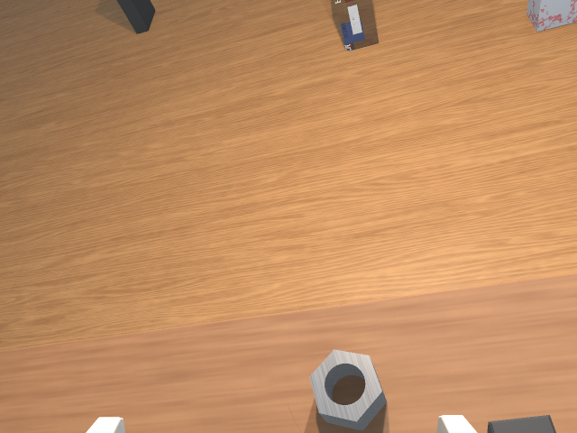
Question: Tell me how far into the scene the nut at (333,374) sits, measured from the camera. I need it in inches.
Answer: 11.4 inches.

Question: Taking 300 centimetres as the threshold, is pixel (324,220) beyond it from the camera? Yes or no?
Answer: No.

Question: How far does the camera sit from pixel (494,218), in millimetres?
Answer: 1234 millimetres.

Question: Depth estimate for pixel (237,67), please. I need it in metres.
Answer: 2.047 metres.

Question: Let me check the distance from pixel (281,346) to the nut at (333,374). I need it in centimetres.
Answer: 4.8 centimetres.

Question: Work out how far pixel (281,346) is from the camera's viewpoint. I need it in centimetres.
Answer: 32.6 centimetres.

